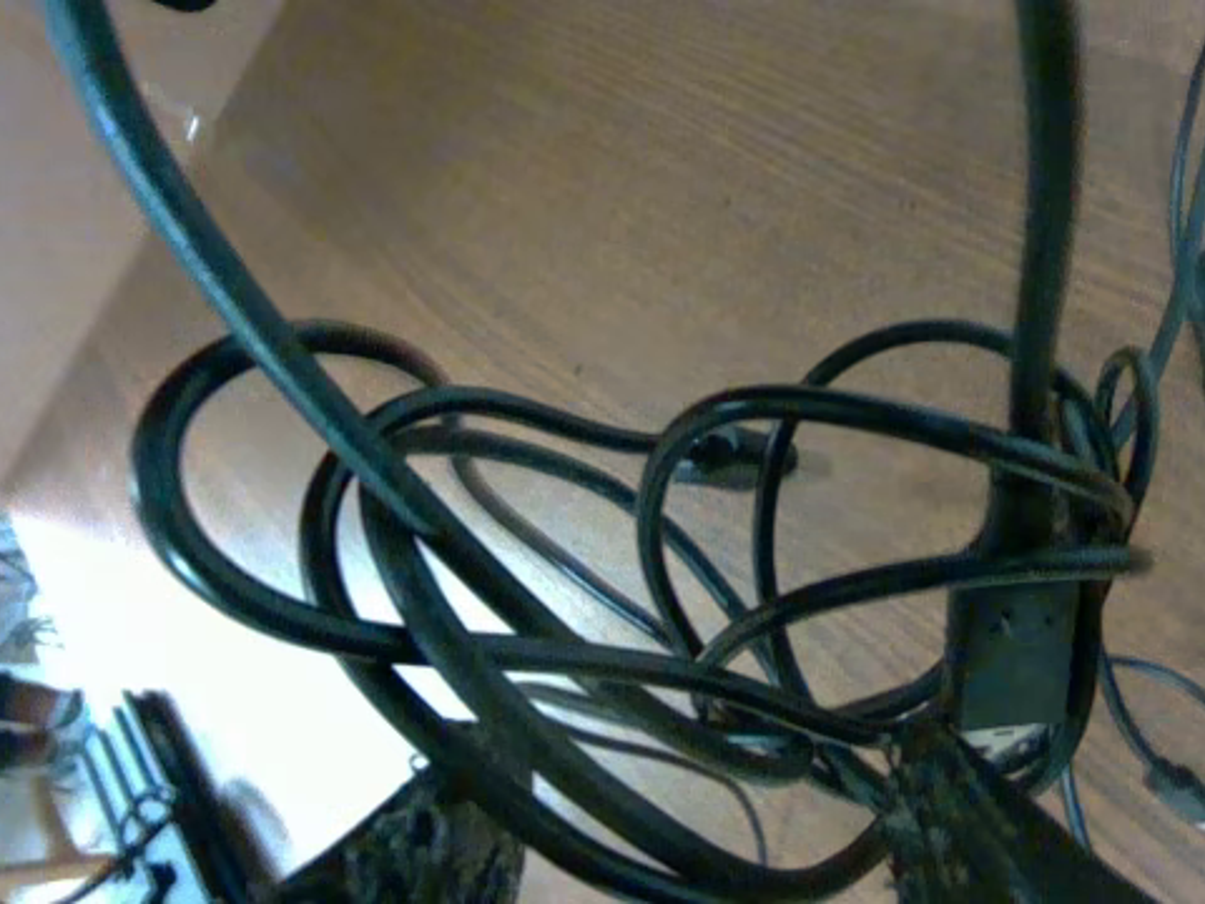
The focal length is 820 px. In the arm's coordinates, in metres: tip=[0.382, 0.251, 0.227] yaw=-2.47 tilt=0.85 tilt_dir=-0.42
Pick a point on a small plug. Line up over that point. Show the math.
Small plug: pixel (1176, 787)
Where the gripper would land: (1024, 719)
Offset right in the picture: about 0.045 m
Offset up in the picture: about -0.020 m
Picture right, in the arm's axes = (cos(yaw), sin(yaw)) = (cos(-2.47), sin(-2.47)) = (-0.783, -0.622)
Picture up, in the arm's axes = (-sin(yaw), cos(yaw)) = (0.622, -0.783)
Move = offset right * picture right + offset up * picture up = 0.045 * (-0.783, -0.622) + (-0.020) * (0.622, -0.783) = (-0.048, -0.012) m
Goal = tip + move = (0.382, 0.251) + (-0.048, -0.012) = (0.334, 0.239) m
Distance to move = sqrt((-0.048)^2 + (-0.012)^2) = 0.049 m
Lined up to begin with (within 0.02 m)? 0.049 >= 0.02, so no
